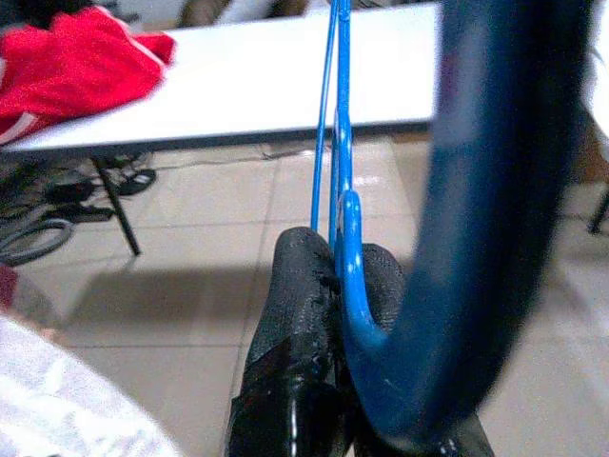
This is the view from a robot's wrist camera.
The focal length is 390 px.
- nearer item, point (61, 33) vs point (451, 155): Point (451, 155).
- nearer item, point (424, 285) vs point (169, 54): Point (424, 285).
- line length point (61, 33) to point (349, 391): 59.5 centimetres.
